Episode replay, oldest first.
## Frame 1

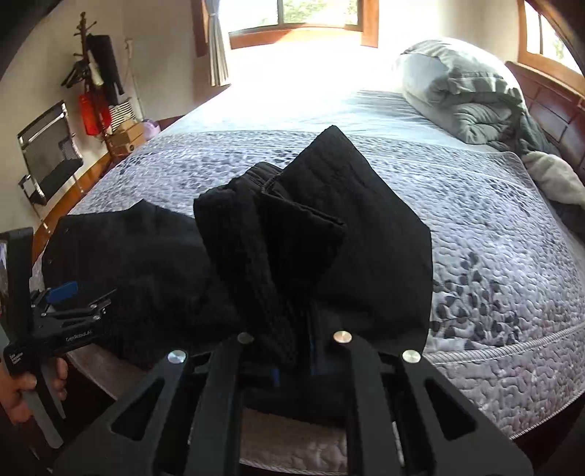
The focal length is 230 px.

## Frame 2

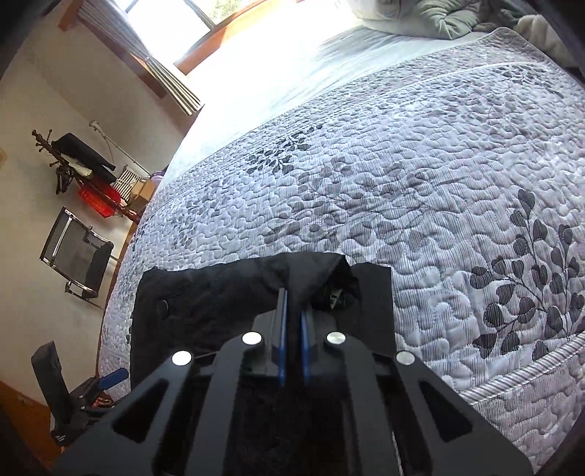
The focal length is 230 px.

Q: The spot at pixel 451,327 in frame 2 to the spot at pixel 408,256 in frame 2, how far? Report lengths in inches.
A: 3 inches
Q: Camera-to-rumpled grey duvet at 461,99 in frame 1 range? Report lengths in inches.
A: 23 inches
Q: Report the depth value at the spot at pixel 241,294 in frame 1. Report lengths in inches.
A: 3 inches
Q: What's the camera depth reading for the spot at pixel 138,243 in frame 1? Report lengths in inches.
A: 11 inches
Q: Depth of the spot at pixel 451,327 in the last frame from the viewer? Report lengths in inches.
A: 6 inches
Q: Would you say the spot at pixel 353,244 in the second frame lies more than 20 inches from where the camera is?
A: nope
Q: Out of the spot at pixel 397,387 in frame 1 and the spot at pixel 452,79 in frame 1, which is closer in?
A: the spot at pixel 397,387 in frame 1
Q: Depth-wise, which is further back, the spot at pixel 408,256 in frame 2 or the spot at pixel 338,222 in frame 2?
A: the spot at pixel 338,222 in frame 2
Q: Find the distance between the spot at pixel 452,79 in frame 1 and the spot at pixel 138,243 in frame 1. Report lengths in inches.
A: 42 inches
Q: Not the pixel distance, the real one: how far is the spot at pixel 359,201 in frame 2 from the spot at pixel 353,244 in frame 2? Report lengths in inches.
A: 2 inches
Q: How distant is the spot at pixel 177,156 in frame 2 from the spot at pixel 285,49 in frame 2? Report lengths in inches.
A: 43 inches
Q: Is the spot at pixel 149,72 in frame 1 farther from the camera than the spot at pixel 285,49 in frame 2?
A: yep
